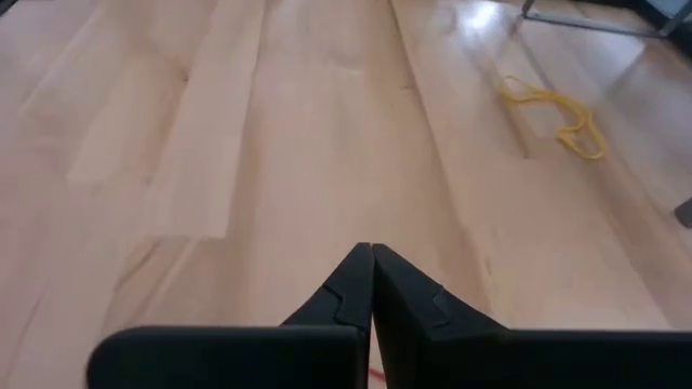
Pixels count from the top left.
Operator: Which lies at the greater depth: the spot at (397, 134) or the spot at (80, 302)?
a. the spot at (80, 302)
b. the spot at (397, 134)
Robot: b.
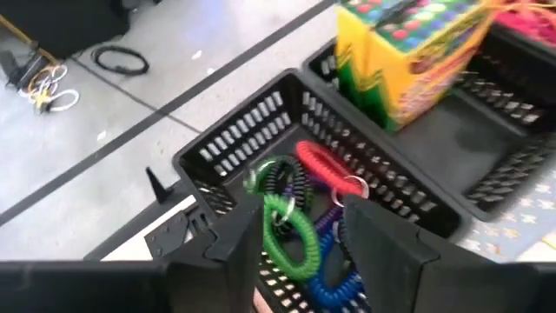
Operator: Which lies at the greater depth: the spot at (43, 239) or the spot at (434, 280)?
a. the spot at (434, 280)
b. the spot at (43, 239)
Robot: b.
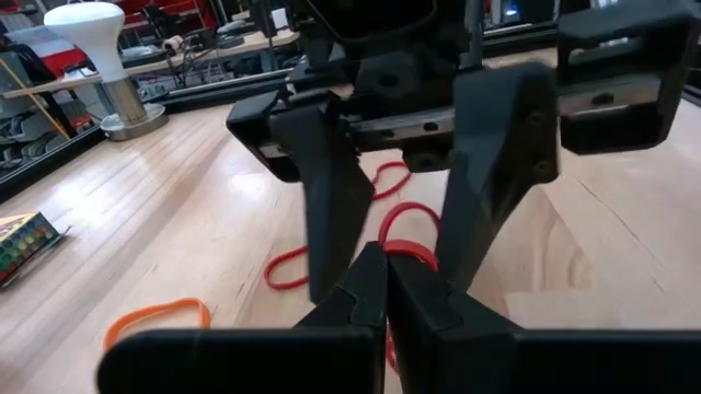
Operator: Which lies at the greater depth: the spot at (150, 200) or the spot at (549, 146)?
a. the spot at (150, 200)
b. the spot at (549, 146)
Robot: a.
